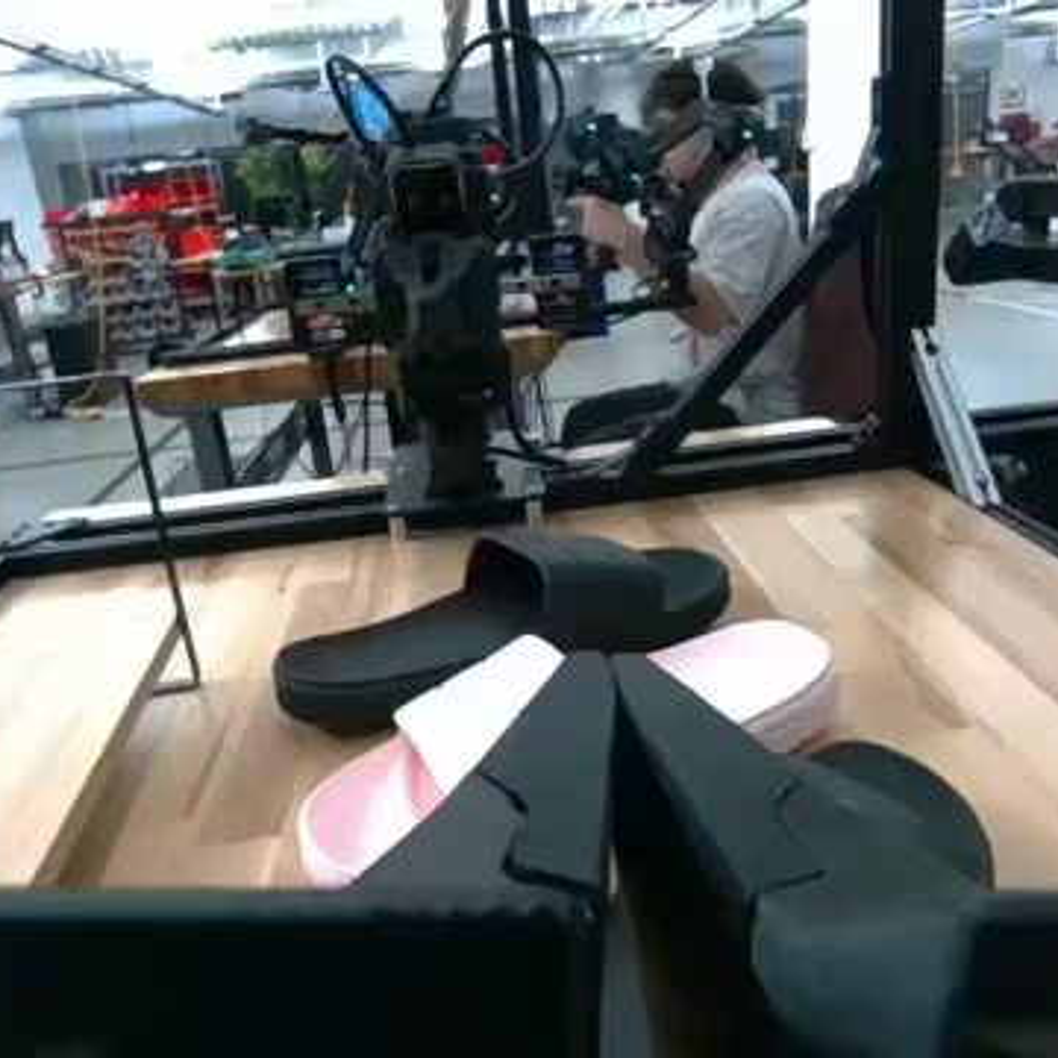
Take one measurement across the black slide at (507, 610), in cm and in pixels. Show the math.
Real span ≈ 26.3 cm
Endpoints: (276, 678), (704, 553)
Span in the image = √((704 − 276)² + (678 − 553)²) = 446 px
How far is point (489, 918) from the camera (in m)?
0.04
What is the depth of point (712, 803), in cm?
7.0
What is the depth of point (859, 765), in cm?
34.0
